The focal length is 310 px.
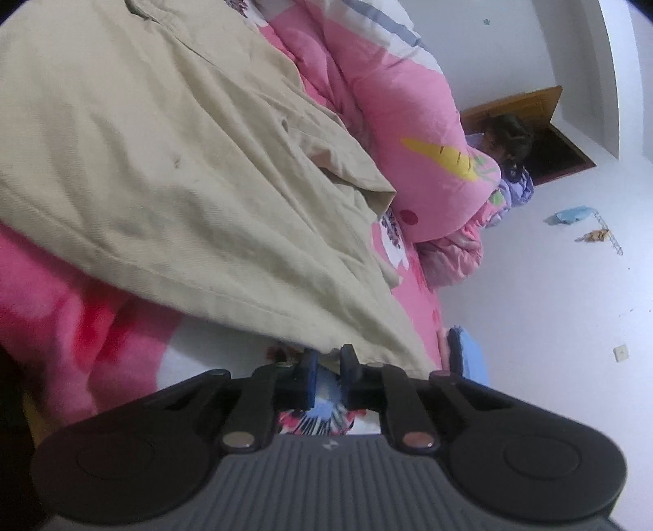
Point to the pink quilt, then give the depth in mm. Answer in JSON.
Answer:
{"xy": [429, 143], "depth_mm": 536}

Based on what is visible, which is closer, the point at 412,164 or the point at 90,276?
the point at 90,276

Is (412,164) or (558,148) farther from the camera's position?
(558,148)

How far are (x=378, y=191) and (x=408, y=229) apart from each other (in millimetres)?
349

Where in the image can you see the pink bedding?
(61, 306)

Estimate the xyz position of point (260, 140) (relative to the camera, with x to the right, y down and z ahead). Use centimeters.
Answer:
(-5.5, -11.4, 22.3)

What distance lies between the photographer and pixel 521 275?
5.084ft

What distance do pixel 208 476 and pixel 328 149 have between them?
1.085ft

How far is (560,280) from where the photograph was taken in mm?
1391

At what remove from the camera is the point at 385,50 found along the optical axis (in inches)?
17.21

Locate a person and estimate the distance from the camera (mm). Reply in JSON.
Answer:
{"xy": [510, 143], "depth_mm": 896}

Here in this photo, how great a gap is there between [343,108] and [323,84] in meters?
0.079

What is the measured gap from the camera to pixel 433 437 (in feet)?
0.197

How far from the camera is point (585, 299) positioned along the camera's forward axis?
48.73 inches

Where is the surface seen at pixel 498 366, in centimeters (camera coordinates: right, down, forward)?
(90.2, 45.0, 138.0)

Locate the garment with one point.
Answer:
(163, 163)

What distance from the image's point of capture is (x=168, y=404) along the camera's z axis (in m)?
0.071

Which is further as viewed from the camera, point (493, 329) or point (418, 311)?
point (493, 329)

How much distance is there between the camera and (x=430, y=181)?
1.952ft

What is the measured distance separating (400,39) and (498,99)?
7.738ft

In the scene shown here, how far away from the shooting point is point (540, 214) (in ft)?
5.512
